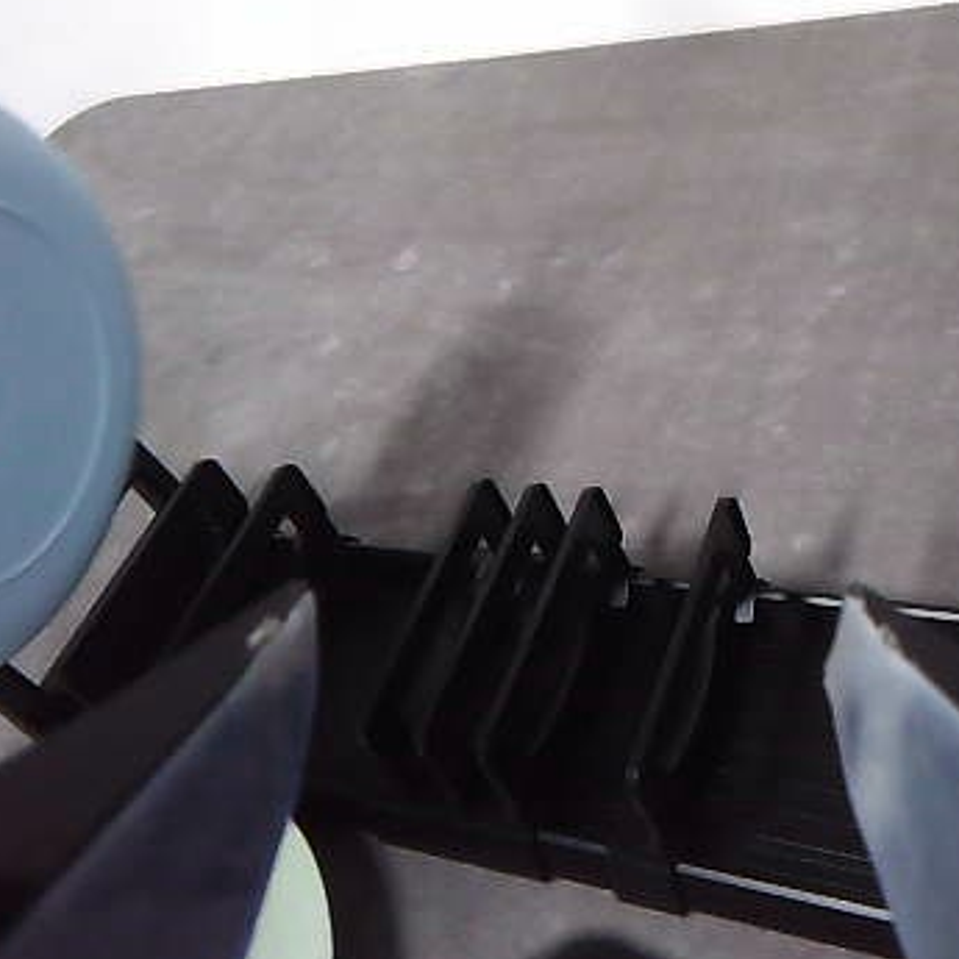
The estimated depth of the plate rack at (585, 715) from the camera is 459 mm.
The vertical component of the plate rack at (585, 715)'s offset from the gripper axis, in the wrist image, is 211 mm down.
